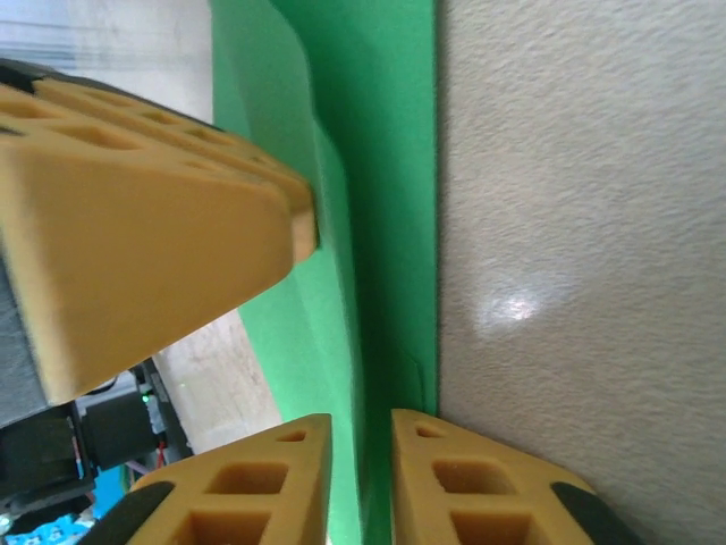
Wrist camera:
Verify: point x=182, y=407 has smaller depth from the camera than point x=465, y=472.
No.
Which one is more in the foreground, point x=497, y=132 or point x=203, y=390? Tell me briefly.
That's point x=497, y=132.
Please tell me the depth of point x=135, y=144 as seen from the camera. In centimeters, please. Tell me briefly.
The depth is 7 cm.
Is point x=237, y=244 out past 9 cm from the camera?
No.
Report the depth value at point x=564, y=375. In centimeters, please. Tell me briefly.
Around 6 cm.
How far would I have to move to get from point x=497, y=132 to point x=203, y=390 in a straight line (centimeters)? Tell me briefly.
Straight line: 26 cm.
